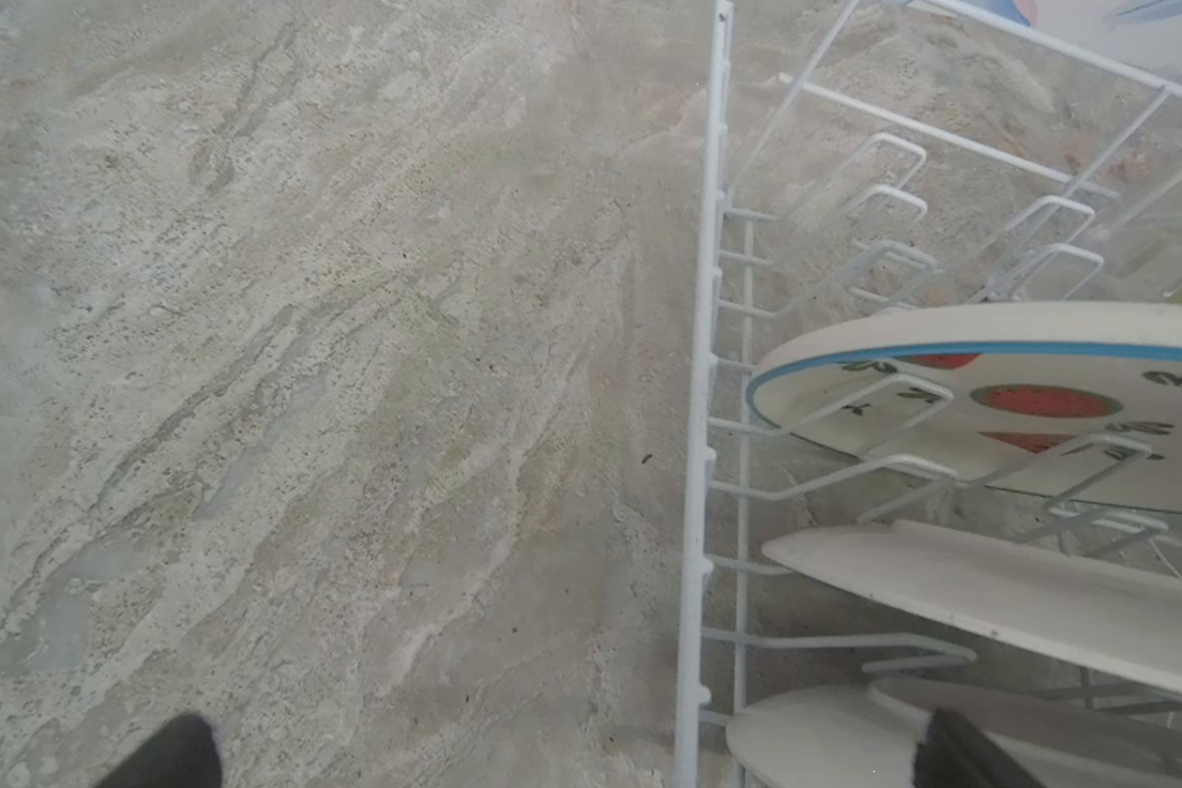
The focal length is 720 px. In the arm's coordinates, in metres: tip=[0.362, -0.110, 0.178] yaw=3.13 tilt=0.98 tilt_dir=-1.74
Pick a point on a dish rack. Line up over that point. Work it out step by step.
Dish rack: pixel (823, 239)
Spot straight below the gripper: (442, 758)
Gap right in the picture ≈ 0.178 m
Gap up in the picture ≈ 0.220 m
Picture right, in the arm's axes = (cos(yaw), sin(yaw)) = (cos(3.13), sin(3.13)) = (-1.000, 0.012)
Picture up, in the arm's axes = (-sin(yaw), cos(yaw)) = (-0.012, -1.000)
Move = gap right × picture right + gap up × picture up = 0.178 × (-1.000, 0.012) + 0.220 × (-0.012, -1.000) = (-0.181, -0.218) m
New position = tip + move = (0.362, -0.110) + (-0.181, -0.218) = (0.181, -0.328) m
Distance to move = √((-0.181)² + (-0.218)²) = 0.283 m
Lined up to begin with (within 0.02 m)? 0.283 ≥ 0.02, so no
